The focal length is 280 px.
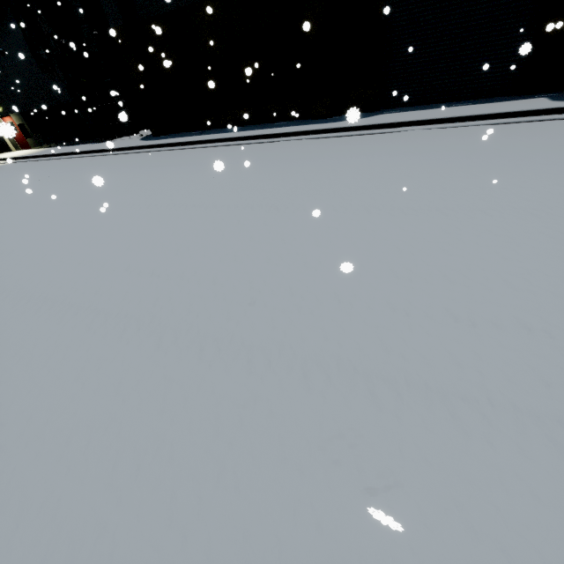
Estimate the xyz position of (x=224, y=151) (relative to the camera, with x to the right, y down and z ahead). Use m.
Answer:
(-2.45, -5.55, 11.95)

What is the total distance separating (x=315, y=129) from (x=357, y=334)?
10.6 metres

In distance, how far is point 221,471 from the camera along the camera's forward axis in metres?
2.24

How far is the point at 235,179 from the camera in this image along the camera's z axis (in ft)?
27.8

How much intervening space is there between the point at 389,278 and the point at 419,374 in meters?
1.48

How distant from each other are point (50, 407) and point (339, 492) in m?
3.01

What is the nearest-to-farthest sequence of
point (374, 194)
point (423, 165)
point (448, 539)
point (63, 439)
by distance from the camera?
point (448, 539)
point (63, 439)
point (374, 194)
point (423, 165)

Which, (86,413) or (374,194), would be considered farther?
(374,194)

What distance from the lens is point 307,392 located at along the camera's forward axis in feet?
8.73

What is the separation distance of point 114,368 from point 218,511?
2017 mm

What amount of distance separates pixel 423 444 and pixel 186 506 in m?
1.85

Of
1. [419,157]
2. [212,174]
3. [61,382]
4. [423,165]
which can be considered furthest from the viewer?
[212,174]

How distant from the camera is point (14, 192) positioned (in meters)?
11.7

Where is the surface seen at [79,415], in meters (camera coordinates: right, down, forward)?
(-2.03, 1.34, 2.83)

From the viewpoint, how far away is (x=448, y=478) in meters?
1.99

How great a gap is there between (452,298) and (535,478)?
6.02 ft

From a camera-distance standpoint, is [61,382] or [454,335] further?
[61,382]

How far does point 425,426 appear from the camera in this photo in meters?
2.28

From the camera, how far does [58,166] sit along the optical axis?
15.2 m

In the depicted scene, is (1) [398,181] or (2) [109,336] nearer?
(2) [109,336]

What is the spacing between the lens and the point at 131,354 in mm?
3393

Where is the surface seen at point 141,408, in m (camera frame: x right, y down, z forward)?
(-1.39, 1.25, 2.79)

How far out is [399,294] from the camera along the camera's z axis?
3514mm
